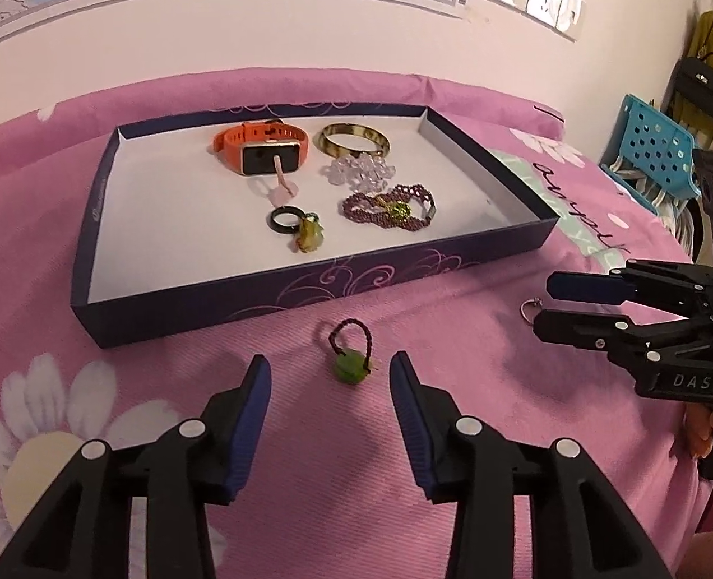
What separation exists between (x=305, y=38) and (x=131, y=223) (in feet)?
0.88

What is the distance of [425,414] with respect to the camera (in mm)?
87

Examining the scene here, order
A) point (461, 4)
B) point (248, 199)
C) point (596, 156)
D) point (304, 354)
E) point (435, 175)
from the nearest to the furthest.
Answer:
point (304, 354) < point (248, 199) < point (435, 175) < point (461, 4) < point (596, 156)

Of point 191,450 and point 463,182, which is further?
point 463,182

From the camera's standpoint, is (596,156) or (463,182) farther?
(596,156)

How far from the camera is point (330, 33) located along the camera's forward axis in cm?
29.6

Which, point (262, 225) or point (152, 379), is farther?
point (262, 225)

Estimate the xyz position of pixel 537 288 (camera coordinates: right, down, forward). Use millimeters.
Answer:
(122, 1, 209)

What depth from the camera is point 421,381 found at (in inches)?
5.98

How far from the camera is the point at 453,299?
7.42 inches

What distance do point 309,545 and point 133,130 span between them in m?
0.29

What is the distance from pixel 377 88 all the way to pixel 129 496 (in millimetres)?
410

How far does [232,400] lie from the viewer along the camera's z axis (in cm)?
9.1

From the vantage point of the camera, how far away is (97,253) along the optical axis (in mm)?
156

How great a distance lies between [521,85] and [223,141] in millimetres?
487

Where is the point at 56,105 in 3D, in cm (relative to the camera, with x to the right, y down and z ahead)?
(-29.0, -17.9, 20.2)

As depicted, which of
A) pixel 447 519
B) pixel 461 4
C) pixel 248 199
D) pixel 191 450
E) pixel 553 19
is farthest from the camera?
pixel 553 19

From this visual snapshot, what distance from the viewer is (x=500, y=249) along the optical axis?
0.21m

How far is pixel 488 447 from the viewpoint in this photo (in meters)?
0.07

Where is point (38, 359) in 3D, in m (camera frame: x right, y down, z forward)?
(-0.150, 0.036, 0.109)

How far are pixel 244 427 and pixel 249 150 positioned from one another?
18.7 centimetres

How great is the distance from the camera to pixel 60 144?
0.724 ft

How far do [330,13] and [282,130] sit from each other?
6.47 inches
